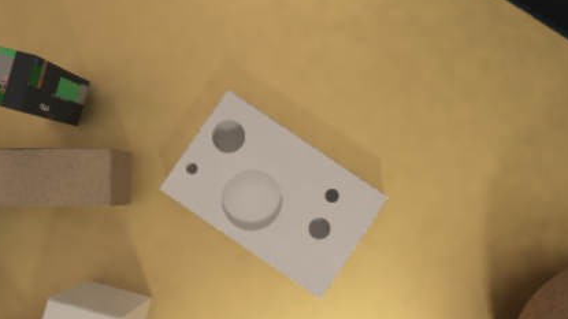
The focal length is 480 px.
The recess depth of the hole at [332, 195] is 0.9 cm.
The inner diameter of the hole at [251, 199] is 3.0 cm.
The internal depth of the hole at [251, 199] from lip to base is 0.4 cm.
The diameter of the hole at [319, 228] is 1.1 cm.
